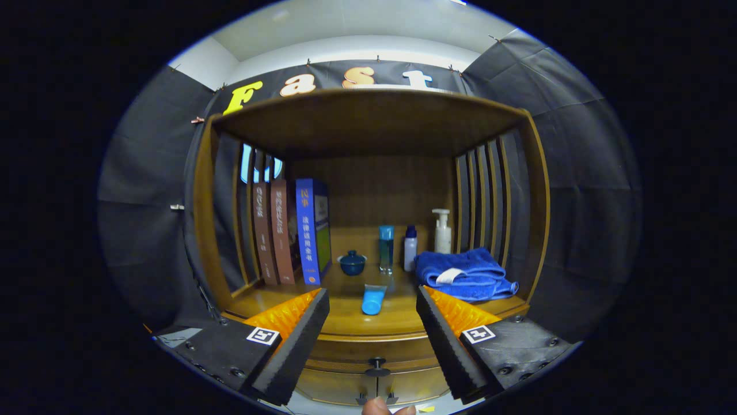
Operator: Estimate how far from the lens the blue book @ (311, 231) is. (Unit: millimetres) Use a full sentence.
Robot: From the lens, the blue book @ (311, 231) is about 380 mm away.
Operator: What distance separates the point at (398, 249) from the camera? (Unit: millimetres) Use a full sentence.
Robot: The camera is separated from the point at (398, 249) by 537 mm.
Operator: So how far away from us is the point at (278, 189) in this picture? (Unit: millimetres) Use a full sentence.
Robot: From the lens, the point at (278, 189) is about 361 mm away.
